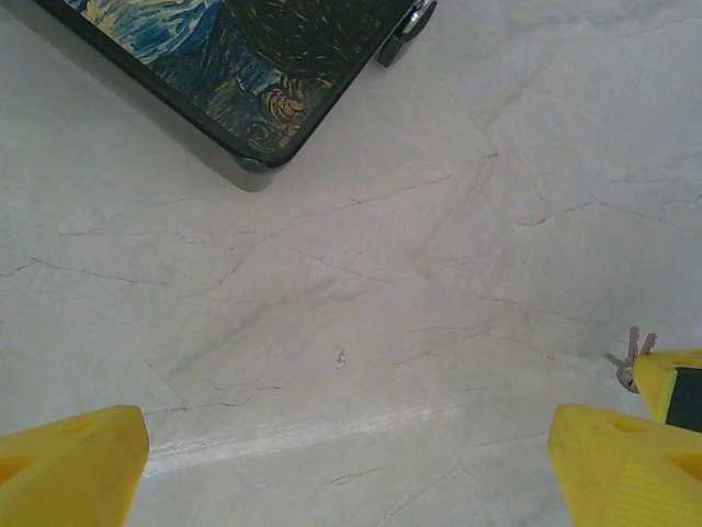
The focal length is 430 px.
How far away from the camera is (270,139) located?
150 mm

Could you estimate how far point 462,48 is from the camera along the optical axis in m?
0.262

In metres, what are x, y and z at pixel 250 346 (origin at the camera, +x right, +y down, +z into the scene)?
(-0.052, 0.045, 0.237)

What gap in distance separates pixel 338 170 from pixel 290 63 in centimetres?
9.7

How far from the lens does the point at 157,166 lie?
221 millimetres

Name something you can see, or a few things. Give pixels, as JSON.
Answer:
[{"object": "padlock", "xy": [400, 30]}]

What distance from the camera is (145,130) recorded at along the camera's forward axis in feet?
0.718

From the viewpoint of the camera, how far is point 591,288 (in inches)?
11.58

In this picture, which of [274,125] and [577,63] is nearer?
[274,125]

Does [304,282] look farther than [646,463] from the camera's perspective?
Yes

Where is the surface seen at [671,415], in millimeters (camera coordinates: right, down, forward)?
(166, 76, 216)

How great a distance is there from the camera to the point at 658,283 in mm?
309

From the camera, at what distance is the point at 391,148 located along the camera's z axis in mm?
253

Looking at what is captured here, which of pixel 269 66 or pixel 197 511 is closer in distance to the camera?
pixel 269 66

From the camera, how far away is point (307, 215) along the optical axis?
0.242m

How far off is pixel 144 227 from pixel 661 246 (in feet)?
1.130

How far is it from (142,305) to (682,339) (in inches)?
14.60

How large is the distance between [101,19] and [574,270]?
29.1 cm
